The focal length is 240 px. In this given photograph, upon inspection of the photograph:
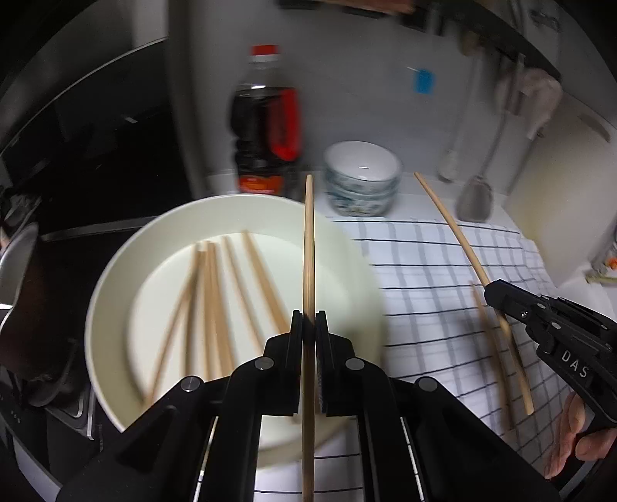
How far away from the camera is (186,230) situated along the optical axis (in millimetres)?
276

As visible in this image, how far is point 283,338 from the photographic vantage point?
9.8 centimetres

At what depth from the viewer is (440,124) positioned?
339 millimetres

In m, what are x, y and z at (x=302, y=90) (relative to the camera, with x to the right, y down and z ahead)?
(-0.010, -0.259, 0.301)

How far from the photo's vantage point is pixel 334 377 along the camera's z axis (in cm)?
7.4

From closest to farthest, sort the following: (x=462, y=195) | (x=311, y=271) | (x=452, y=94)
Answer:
1. (x=311, y=271)
2. (x=452, y=94)
3. (x=462, y=195)

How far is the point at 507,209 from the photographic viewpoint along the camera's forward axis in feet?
1.500

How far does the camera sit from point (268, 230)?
0.989 ft

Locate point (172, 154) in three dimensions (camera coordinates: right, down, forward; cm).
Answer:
(-19.6, -14.9, 27.7)

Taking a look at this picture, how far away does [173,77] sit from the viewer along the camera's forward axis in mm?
201

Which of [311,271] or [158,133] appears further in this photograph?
[158,133]

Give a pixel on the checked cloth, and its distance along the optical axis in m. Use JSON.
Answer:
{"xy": [444, 278], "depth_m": 0.311}

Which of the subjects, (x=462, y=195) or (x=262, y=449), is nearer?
(x=262, y=449)

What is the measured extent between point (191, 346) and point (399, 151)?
446mm

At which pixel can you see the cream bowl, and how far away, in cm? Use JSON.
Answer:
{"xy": [116, 270], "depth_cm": 20.2}

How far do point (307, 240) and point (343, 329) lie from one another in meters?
0.120

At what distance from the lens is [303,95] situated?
12.13 inches

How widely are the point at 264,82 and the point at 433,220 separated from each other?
33.0cm

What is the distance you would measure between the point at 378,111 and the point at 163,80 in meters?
0.330
